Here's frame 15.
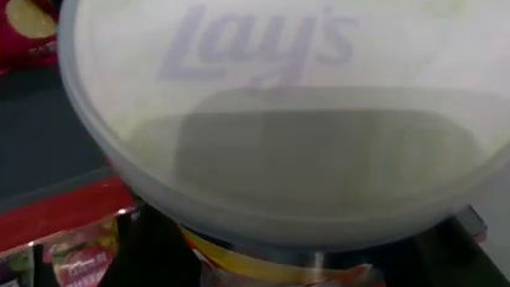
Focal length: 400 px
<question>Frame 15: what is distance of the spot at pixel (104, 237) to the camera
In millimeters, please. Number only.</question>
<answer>719</answer>
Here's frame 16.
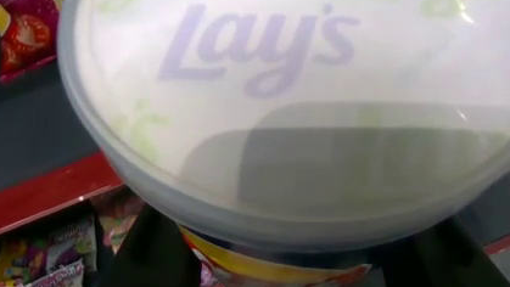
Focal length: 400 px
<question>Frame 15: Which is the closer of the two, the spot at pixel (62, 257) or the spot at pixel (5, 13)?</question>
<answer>spot at pixel (5, 13)</answer>
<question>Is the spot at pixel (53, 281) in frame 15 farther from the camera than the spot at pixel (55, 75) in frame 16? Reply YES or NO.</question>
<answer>YES</answer>
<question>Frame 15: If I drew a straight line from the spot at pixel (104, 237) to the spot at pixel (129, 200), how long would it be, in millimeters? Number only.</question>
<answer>409</answer>
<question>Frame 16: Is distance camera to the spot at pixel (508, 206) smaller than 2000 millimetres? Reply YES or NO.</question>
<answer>YES</answer>
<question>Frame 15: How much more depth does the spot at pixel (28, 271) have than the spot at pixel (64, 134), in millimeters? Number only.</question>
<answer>318</answer>
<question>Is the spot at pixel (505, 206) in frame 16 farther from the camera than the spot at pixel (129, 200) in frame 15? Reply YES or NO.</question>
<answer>YES</answer>
